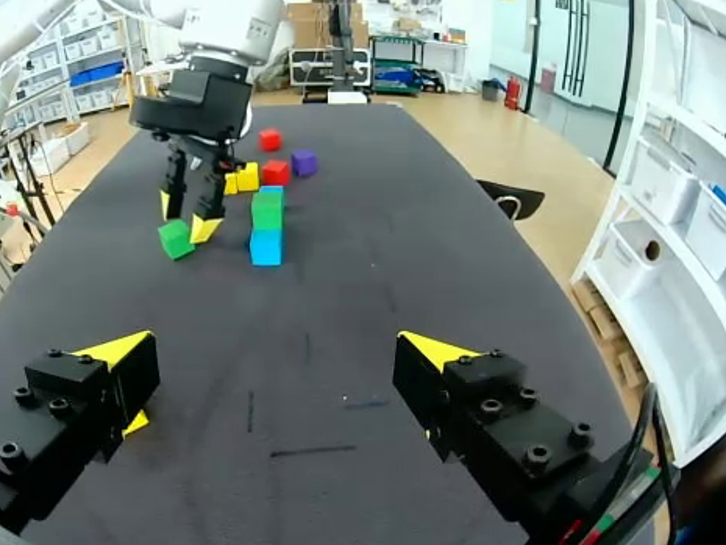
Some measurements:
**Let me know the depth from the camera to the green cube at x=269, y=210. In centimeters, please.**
~31.9 cm

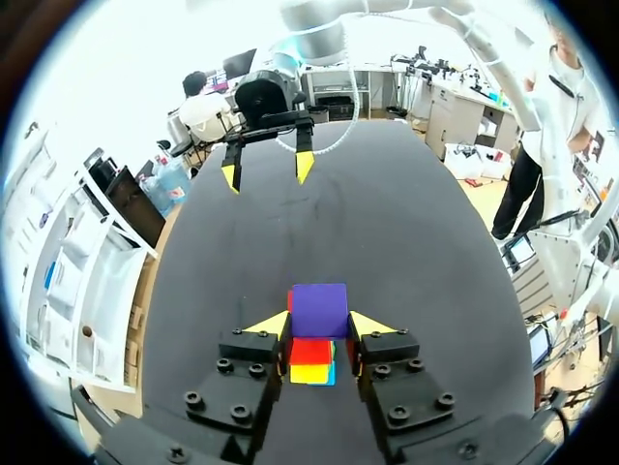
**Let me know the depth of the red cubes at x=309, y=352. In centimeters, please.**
~15.3 cm

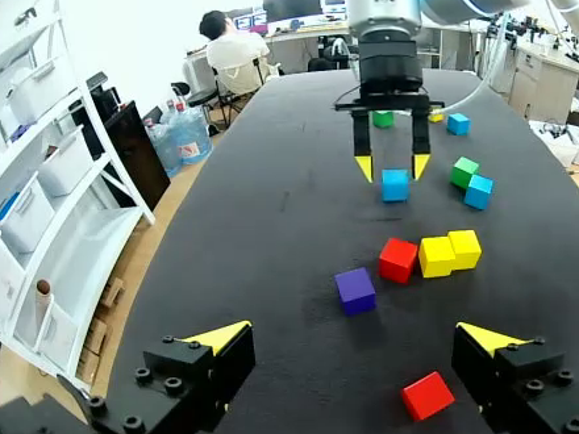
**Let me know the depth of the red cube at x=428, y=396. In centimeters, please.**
~15.4 cm

